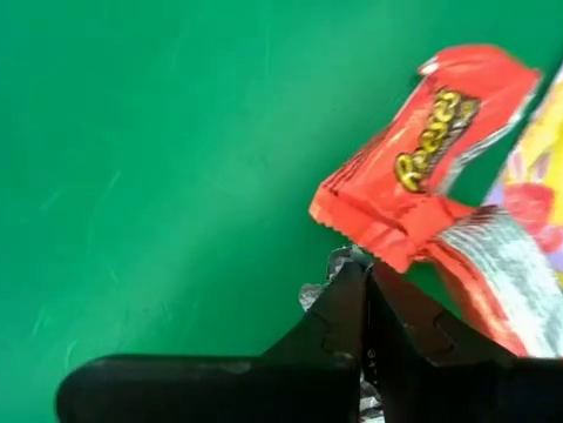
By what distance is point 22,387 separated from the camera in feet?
0.495

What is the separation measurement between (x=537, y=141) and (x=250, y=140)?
0.325 feet

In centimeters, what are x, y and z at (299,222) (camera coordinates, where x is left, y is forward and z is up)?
(-0.7, 13.5, -0.4)

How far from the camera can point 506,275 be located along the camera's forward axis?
0.105m

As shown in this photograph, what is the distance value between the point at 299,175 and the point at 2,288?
4.68 inches

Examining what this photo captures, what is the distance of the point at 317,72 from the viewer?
0.431 ft

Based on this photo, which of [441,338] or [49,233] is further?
[49,233]

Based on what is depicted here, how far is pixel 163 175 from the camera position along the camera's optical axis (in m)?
0.140

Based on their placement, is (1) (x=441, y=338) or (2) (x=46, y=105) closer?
(1) (x=441, y=338)

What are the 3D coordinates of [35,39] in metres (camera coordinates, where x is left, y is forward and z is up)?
(0.087, 0.143, 0.061)

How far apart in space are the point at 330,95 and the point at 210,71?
0.043 m

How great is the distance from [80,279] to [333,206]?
0.320ft

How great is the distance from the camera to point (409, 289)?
0.083 metres

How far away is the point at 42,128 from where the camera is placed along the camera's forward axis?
0.474ft

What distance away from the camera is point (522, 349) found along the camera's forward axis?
0.103m

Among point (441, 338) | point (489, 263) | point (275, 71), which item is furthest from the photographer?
point (275, 71)

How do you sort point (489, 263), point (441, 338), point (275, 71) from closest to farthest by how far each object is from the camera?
point (441, 338), point (489, 263), point (275, 71)

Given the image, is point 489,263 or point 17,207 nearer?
point 489,263

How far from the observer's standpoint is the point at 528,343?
10.4cm

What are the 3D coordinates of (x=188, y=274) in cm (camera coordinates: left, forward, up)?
(3.3, 14.1, -2.3)

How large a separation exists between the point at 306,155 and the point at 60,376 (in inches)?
4.89

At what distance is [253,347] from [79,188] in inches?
3.38

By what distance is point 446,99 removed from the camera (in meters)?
0.109
